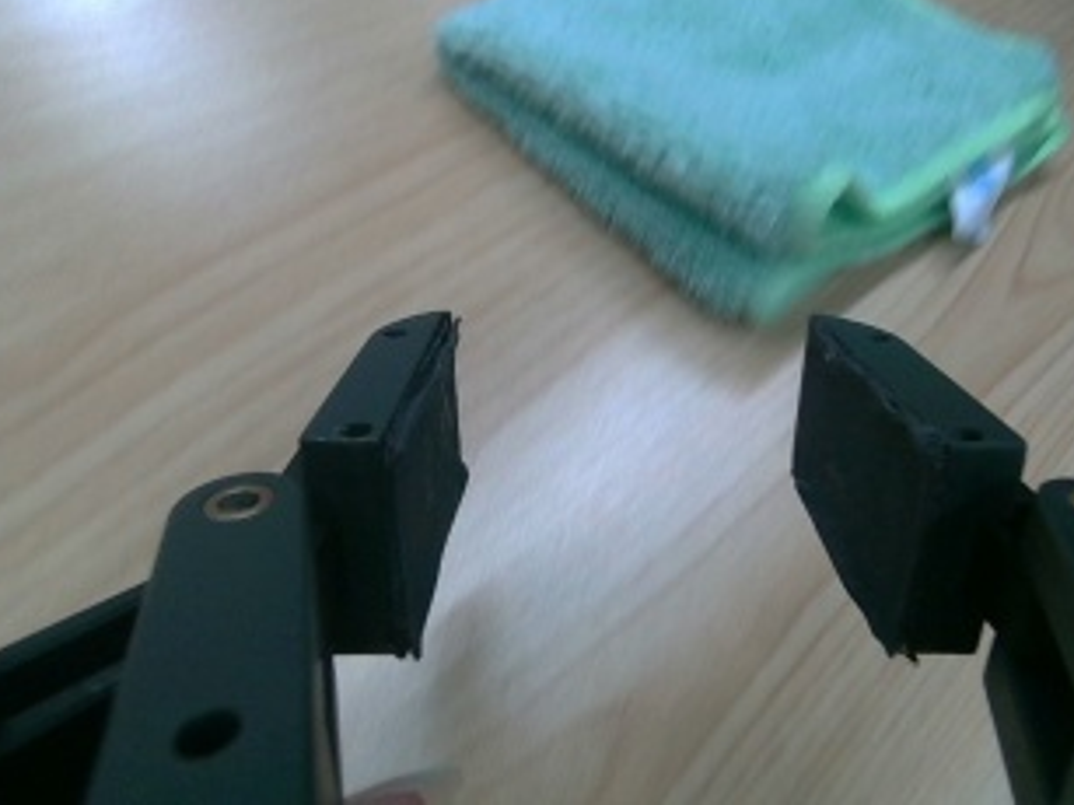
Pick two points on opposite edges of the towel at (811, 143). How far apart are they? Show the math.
Actual size ≈ 14.6 cm
Edges: (516, 143), (1061, 143)
Apparent size = 1061 − 516 = 545 px
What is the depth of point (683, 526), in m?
0.142
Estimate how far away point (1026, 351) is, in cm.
17.1
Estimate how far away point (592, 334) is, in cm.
16.6
